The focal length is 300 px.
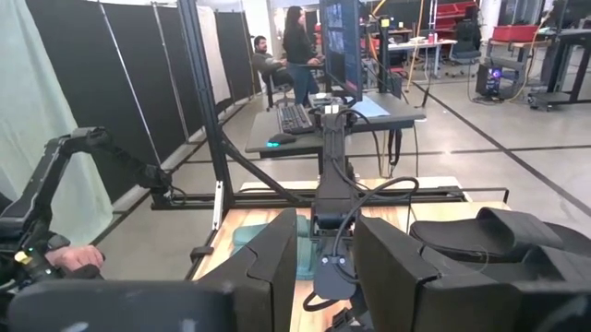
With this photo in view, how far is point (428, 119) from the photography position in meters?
4.160

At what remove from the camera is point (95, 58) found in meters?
2.682

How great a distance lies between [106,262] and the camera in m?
2.159

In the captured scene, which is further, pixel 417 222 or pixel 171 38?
pixel 171 38

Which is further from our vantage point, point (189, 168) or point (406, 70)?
point (406, 70)

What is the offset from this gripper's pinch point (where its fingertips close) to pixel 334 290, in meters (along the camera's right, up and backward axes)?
(0.045, -0.159, -0.322)

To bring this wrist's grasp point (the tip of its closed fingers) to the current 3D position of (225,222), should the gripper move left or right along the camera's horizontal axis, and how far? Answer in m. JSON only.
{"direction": "left", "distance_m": 0.231}

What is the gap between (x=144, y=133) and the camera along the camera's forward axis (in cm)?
329.2

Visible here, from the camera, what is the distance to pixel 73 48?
2.473 meters

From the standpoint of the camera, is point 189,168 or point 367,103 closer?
point 367,103

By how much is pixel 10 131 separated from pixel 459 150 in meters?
3.807

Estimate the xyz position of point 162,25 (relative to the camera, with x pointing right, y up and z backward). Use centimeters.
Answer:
(-159.4, 170.9, -355.8)

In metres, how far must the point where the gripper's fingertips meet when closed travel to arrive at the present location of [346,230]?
0.395

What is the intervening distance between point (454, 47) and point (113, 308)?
6.820 m

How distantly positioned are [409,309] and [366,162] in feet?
9.879

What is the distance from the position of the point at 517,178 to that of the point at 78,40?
395.9cm

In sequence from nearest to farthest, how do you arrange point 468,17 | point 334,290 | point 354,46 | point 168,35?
point 334,290
point 354,46
point 168,35
point 468,17

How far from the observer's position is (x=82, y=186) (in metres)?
2.381

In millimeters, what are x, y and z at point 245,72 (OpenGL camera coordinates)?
(-925, 1734, -5429)

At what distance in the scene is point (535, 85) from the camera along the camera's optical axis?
15.058 ft

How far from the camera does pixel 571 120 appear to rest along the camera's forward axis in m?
3.661

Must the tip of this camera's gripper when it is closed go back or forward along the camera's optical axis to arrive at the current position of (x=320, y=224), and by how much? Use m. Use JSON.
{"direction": "forward", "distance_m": 0.389}

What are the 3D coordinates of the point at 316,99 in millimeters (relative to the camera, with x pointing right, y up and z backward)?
(111, 382, -1665)

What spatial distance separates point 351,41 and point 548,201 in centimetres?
217.6

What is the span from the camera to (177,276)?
196.5cm

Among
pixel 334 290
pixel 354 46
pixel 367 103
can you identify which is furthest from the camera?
pixel 367 103

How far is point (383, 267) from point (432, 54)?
7.030 meters
